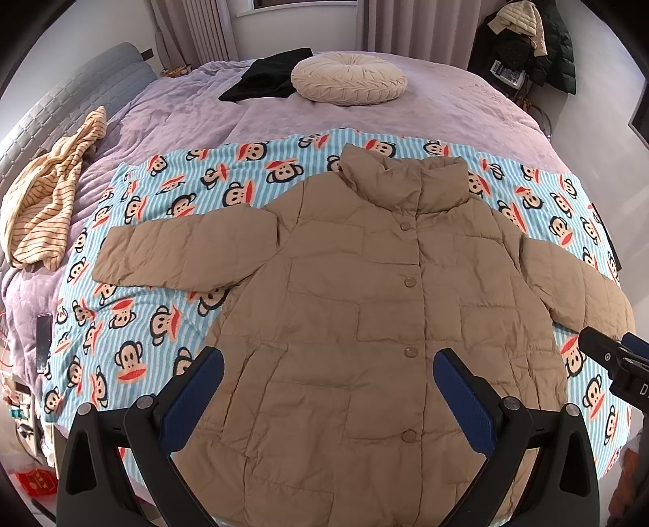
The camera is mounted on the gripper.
What's the depth to the point at (497, 231)? Tell me briefly.
About 36.5 centimeters.
Please give distance of the point at (439, 403) from the point at (157, 296). Tell me briefly.
roughly 47.8 centimeters
Determine the distance from the point at (179, 409) to the point at (254, 168). Tell me briefly.
I get 52.2 centimeters.
Which one is closer up, the point at (293, 194) or the point at (439, 403)? Tell me briefly.
The point at (439, 403) is closer.
Is the point at (157, 296) further away from the camera than the point at (179, 409)?
Yes.
Could you work out the distance between the point at (248, 376) and the point at (497, 231)? Tell me briefly.
Straight line: 45.5 centimeters.
What's the distance from my viewpoint to the point at (254, 168)? Tell me briefly.
About 49.4 centimeters from the camera.
